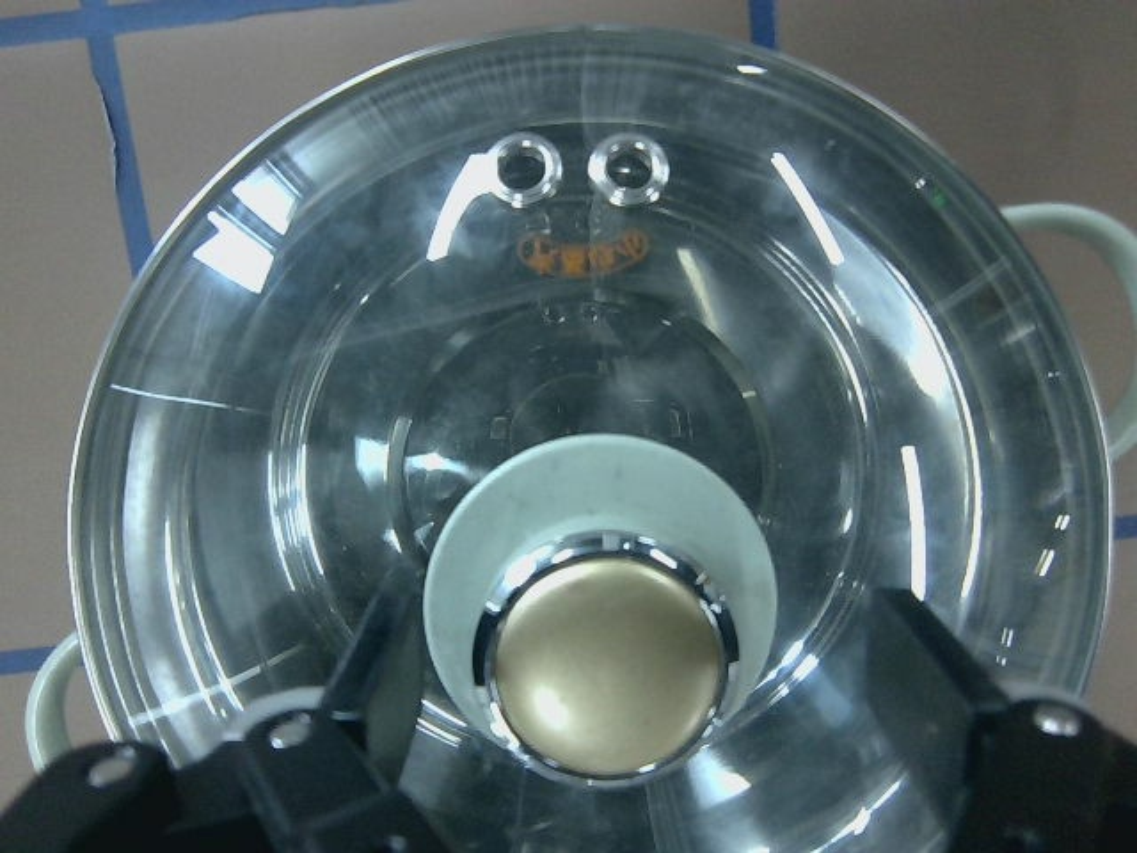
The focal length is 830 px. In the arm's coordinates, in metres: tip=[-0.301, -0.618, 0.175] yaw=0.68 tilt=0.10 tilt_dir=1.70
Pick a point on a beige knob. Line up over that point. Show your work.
Beige knob: at (606, 670)
Spot straight below the gripper: (642, 625)
Error right in the picture ≈ -0.009 m
Error up in the picture ≈ 0.002 m
Picture right, in the arm's axes = (cos(yaw), sin(yaw)) = (cos(0.68), sin(0.68)) = (0.778, 0.629)
Picture up, in the arm's axes = (-sin(yaw), cos(yaw)) = (-0.629, 0.778)
Move = error right * picture right + error up * picture up = -0.009 * (0.778, 0.629) + 0.002 * (-0.629, 0.778) = (-0.008, -0.004) m
New position = tip + move = (-0.301, -0.618) + (-0.008, -0.004) = (-0.309, -0.622) m
Distance to move = sqrt((-0.008)^2 + (-0.004)^2) = 0.009 m
Already lined up (within 0.02 m)? 0.009 < 0.02, so yes
